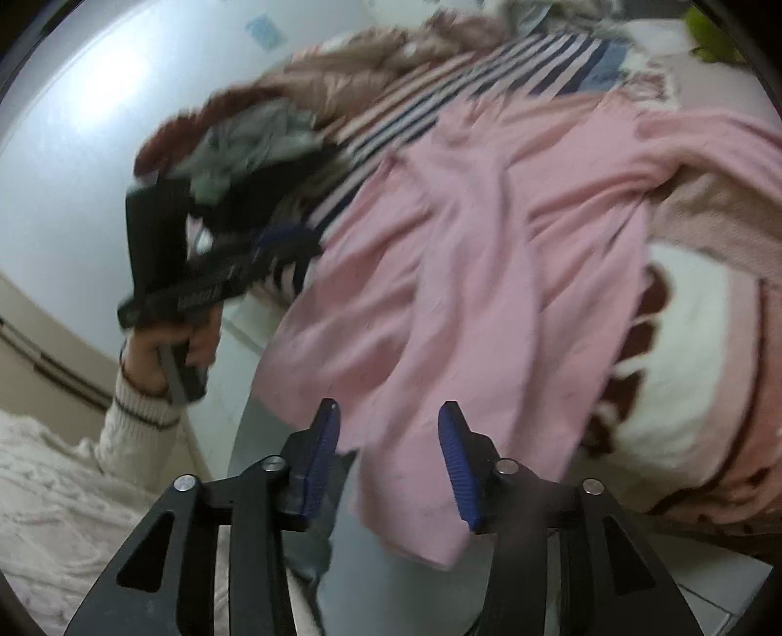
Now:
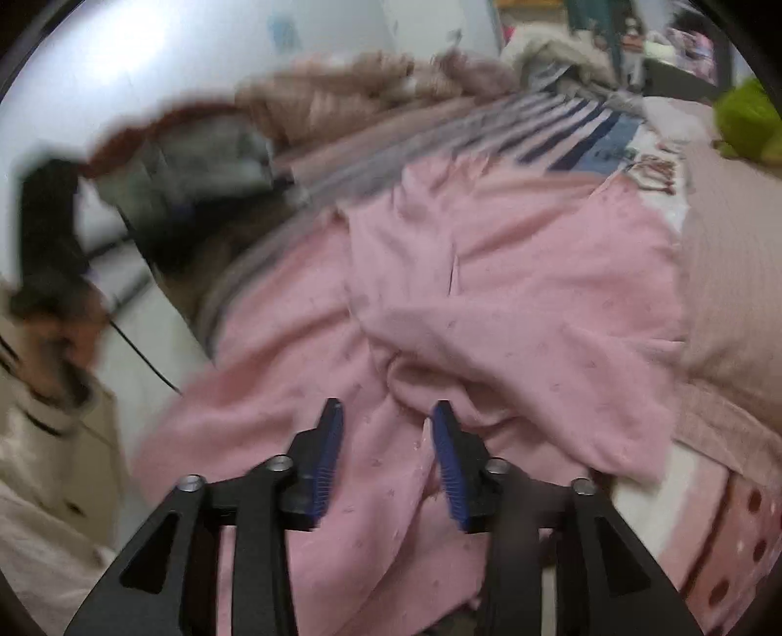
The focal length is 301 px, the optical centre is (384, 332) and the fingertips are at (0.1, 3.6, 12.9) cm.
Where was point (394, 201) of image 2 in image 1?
[436, 138]
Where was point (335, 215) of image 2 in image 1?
[391, 160]
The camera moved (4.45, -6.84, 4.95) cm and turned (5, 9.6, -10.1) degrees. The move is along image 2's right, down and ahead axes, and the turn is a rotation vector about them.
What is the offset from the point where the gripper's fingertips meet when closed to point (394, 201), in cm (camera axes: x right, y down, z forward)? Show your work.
In image 1: (436, 138)
Lens distortion: too large to triangulate
Estimated depth ≈ 31.1 cm
Right of the camera ≈ 1.1 cm
Down from the camera ≈ -14.4 cm
From the fingertips = (right, down, depth) - fingertips = (1.1, -14.4, 31.1) - (0.1, 3.6, 12.9) = (1.0, -18.0, 18.2) cm
Between the fingers? no
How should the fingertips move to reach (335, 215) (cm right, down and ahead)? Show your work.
In image 1: (391, 160)
Lens distortion: too large to triangulate
Estimated depth ≈ 32.4 cm
Right of the camera ≈ -5.7 cm
Down from the camera ≈ -13.3 cm
From the fingertips = (right, down, depth) - fingertips = (-5.7, -13.3, 32.4) - (0.1, 3.6, 12.9) = (-5.8, -16.9, 19.5) cm
Between the fingers? no
